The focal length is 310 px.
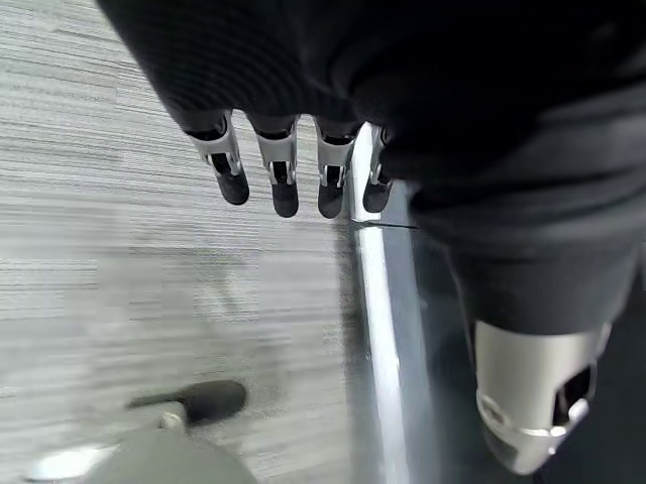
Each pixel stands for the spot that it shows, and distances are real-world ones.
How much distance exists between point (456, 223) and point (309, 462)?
0.621 meters

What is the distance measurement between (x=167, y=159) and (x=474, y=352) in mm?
605

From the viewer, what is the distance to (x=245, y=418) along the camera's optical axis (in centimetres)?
53.3

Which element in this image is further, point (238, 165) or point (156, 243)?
point (156, 243)

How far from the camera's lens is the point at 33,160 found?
19.02 inches

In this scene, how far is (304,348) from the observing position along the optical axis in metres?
0.587

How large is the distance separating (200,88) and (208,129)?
32 millimetres

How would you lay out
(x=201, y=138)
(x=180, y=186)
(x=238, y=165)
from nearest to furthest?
(x=201, y=138) < (x=238, y=165) < (x=180, y=186)

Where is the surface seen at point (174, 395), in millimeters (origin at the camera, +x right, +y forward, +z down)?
(-246, 501, 215)

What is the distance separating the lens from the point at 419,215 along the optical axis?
0.070 metres

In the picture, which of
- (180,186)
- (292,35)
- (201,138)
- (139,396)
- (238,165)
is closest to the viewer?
(292,35)

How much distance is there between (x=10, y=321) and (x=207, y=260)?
0.275m

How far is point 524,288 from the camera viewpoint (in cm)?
6.1

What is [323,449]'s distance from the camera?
0.574 meters

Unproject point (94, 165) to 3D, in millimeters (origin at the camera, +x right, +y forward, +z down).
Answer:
(-380, 512, -153)

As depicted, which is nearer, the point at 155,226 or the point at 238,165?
the point at 238,165

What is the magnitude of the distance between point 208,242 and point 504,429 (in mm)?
543

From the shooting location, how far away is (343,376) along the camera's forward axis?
0.607 m

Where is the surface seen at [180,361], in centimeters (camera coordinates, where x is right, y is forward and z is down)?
(-24.1, 51.1, 16.4)

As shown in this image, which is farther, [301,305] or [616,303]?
[301,305]

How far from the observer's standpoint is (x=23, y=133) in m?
0.483

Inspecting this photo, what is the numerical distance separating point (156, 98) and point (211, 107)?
0.605 metres

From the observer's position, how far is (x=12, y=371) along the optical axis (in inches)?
17.23
